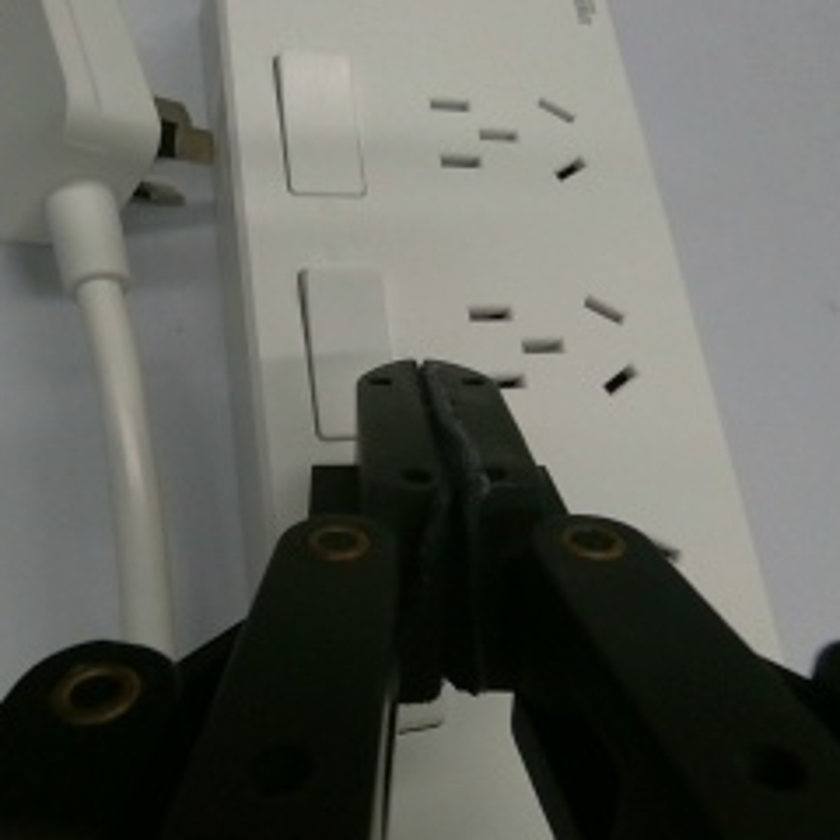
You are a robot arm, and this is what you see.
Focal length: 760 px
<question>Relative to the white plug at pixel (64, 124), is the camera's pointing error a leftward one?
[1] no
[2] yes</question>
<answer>1</answer>
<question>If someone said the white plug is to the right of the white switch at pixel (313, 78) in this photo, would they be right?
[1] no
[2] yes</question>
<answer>1</answer>
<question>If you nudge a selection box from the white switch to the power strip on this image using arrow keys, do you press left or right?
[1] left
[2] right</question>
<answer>2</answer>
